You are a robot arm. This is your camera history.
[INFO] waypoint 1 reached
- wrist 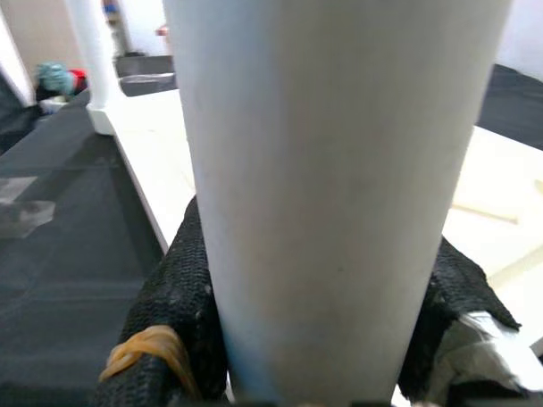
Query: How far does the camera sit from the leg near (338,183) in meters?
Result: 0.051 m
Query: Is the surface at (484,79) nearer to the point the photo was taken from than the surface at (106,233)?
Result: yes
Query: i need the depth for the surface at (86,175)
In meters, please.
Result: 0.388 m
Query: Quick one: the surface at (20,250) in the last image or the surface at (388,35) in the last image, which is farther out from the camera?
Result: the surface at (20,250) in the last image
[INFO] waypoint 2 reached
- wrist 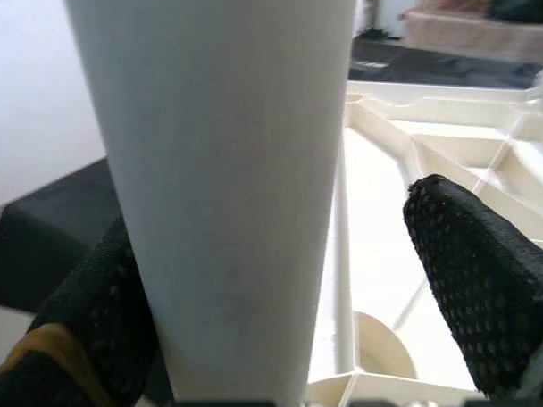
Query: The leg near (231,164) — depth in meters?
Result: 0.049 m
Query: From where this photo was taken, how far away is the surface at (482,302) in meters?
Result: 0.067 m
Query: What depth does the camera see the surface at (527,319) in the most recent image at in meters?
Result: 0.058 m
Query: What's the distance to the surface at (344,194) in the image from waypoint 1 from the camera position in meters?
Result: 0.052 m
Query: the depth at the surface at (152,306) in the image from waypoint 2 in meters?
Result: 0.065 m
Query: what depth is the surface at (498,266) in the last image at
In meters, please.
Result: 0.065 m
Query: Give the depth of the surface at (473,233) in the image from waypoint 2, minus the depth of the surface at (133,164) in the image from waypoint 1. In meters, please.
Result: -0.268 m
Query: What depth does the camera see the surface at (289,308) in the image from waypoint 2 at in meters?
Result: 0.065 m
